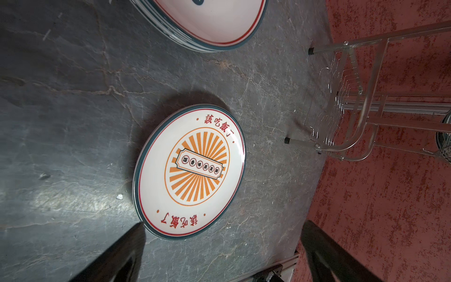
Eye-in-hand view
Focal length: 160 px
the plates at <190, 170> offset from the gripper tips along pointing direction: 5 inches
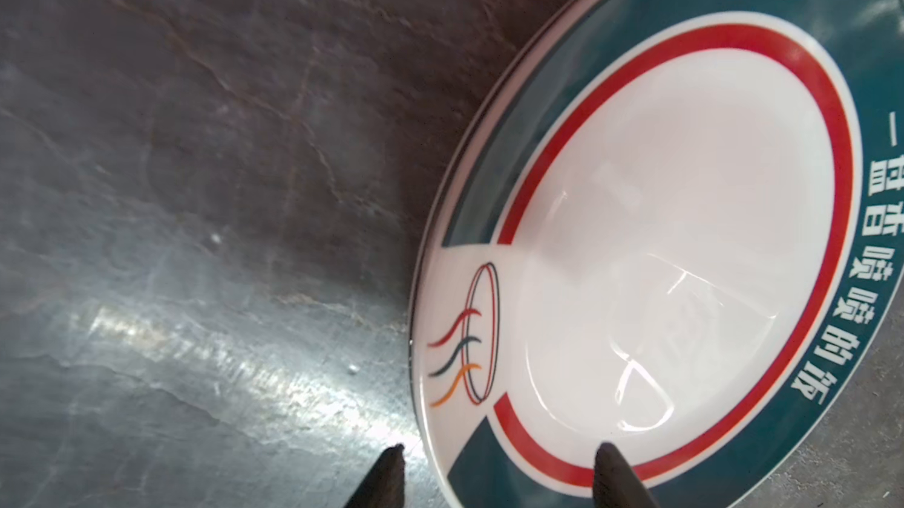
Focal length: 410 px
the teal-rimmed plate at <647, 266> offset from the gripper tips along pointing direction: 2 inches
